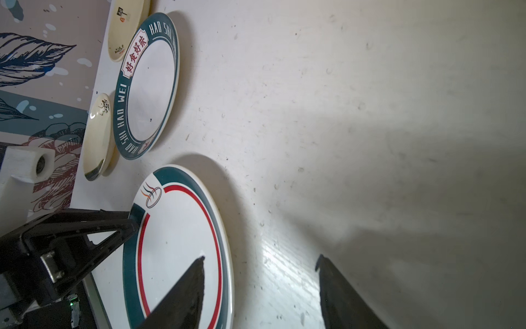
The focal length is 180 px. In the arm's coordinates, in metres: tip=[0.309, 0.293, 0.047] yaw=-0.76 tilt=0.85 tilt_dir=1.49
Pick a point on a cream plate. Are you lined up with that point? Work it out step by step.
Cream plate: pixel (99, 142)
Spot straight below the gripper: (292, 252)
Error right in the picture ≈ -0.417 m
Error up in the picture ≈ 0.133 m
Picture right, in the arm's axes = (cos(yaw), sin(yaw)) = (cos(-0.76), sin(-0.76)) = (0.725, -0.689)
Picture up, in the arm's axes = (-sin(yaw), cos(yaw)) = (0.689, 0.725)
Move = error right × picture right + error up × picture up = -0.417 × (0.725, -0.689) + 0.133 × (0.689, 0.725) = (-0.211, 0.384) m
New position = tip + move = (0.309, 0.293) + (-0.211, 0.384) = (0.098, 0.677) m
Length of the move = √((-0.211)² + 0.384²) = 0.438 m
Lined up (within 0.02 m)? 0.438 ≥ 0.02, so no
